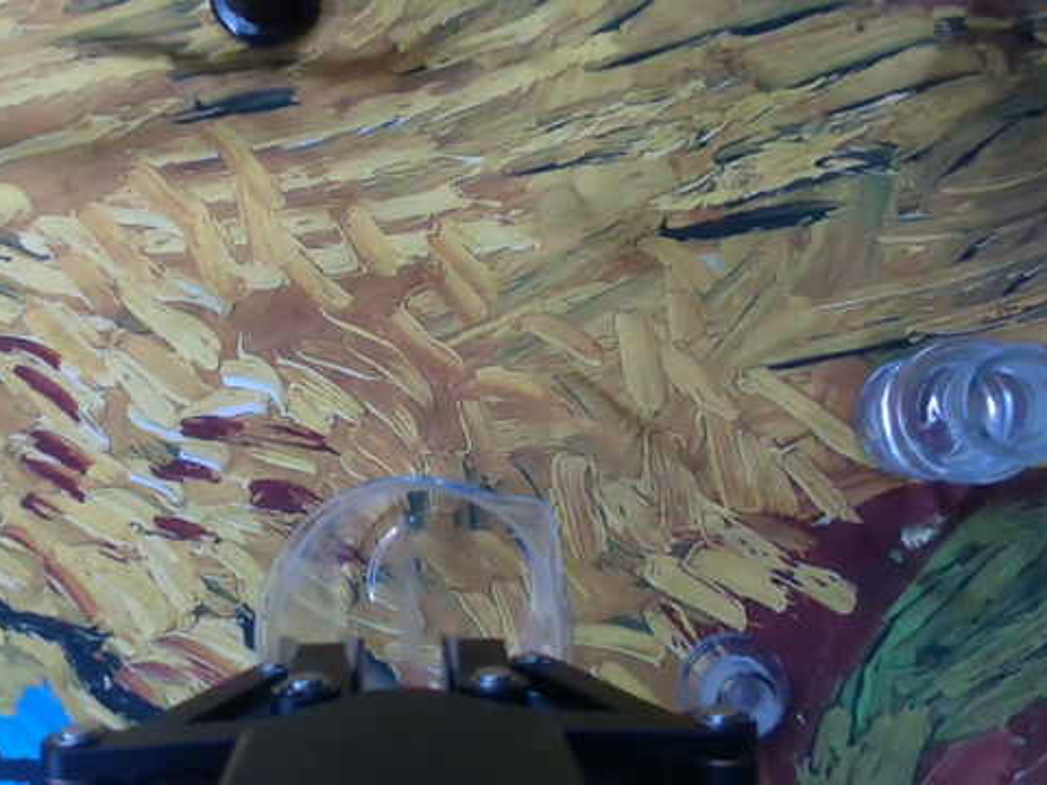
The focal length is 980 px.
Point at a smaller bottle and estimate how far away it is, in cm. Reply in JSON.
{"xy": [969, 411], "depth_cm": 29.5}
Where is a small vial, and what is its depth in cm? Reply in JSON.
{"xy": [731, 668], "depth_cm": 35.4}
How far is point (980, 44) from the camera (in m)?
0.367
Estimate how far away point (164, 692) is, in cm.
37.7
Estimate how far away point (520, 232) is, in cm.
37.8
